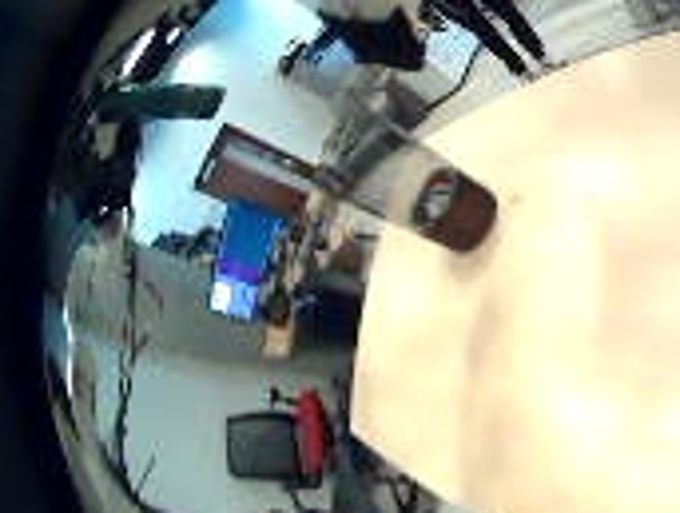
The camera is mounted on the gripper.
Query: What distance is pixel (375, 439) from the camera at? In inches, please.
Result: Pixel (375, 439) sits about 24.2 inches away.
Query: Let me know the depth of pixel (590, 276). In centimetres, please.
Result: The depth is 24.1 centimetres.
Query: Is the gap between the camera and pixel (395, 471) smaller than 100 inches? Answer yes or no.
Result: yes
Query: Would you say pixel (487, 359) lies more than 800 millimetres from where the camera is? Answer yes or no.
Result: no
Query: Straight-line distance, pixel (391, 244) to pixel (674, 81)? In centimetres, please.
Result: Approximately 65.5 centimetres.
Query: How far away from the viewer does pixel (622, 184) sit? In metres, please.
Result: Its depth is about 0.230 metres.
